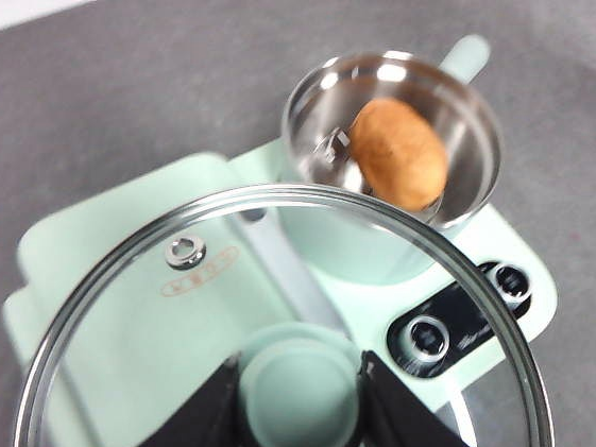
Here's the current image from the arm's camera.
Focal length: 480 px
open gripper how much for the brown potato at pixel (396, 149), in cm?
roughly 6.0 cm
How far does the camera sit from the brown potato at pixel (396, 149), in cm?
roughly 34.0 cm
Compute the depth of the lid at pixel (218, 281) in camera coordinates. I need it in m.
roughly 0.334 m
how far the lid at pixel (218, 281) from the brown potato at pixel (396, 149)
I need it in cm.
roughly 15.6 cm
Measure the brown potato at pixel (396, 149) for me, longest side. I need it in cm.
roughly 8.9 cm
